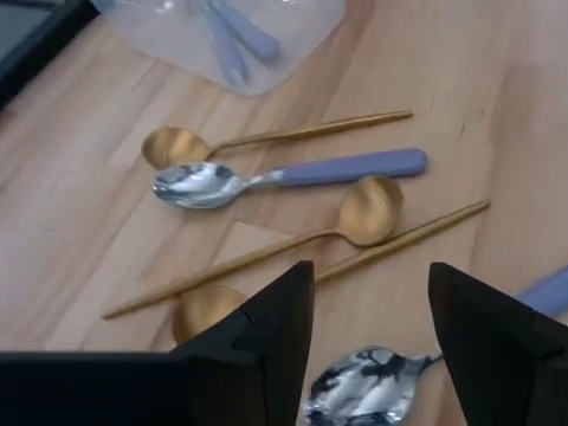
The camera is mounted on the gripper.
Would turning the camera to the right make the lilac handle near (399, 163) drift toward the edge of the frame?
1: no
2: yes
1

If a marble started at the lilac handle and rolled straight toward the left edge of the photo, would it cross the photo's centre line?
1: yes
2: no
1

